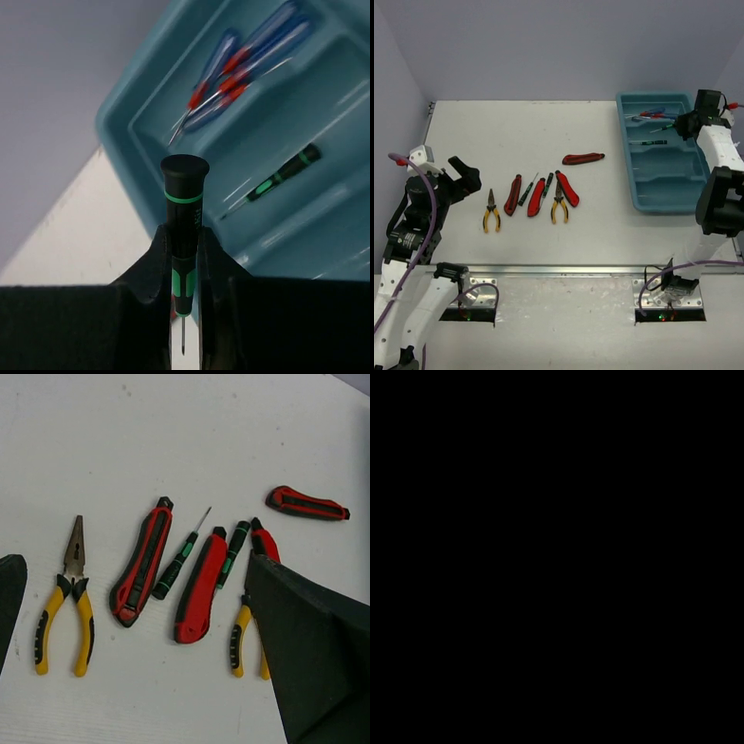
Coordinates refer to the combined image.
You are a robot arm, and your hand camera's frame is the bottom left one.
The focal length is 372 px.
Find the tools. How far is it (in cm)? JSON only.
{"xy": [143, 564], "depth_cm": 40.6}
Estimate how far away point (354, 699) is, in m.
0.073
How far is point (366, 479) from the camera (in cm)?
64.2
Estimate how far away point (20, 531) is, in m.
0.380
